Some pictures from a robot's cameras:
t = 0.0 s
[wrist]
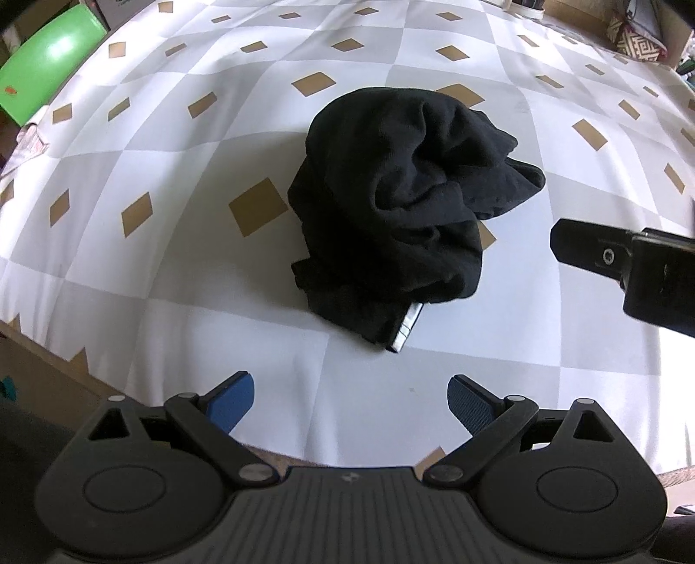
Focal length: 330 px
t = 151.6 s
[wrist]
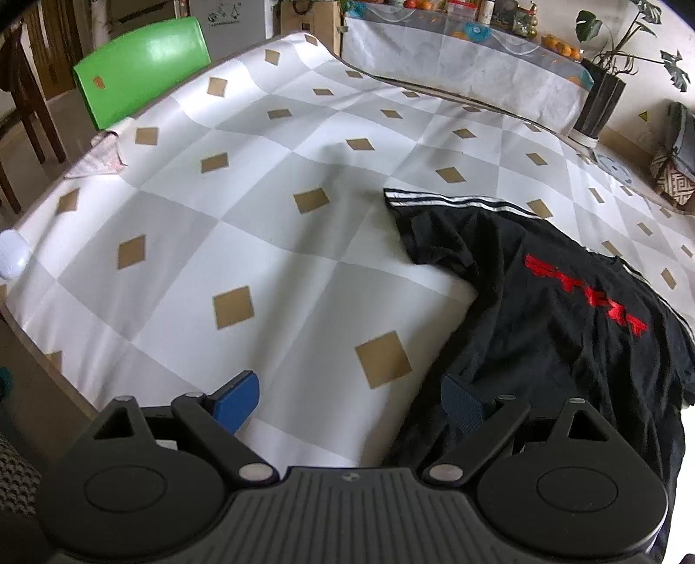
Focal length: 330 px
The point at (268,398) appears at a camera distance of twenty-seven centimetres.
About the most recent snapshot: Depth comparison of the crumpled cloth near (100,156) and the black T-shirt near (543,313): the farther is the crumpled cloth.
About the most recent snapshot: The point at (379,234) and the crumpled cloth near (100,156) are forty-seven centimetres apart.
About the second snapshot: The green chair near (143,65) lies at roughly thirty-nine centimetres from the camera.
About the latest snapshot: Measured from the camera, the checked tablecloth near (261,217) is forty centimetres away.
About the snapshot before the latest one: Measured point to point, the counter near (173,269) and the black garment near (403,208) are twenty-one centimetres apart.
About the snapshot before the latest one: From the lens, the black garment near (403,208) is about fifteen centimetres away.
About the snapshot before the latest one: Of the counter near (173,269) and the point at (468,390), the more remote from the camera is the counter near (173,269).
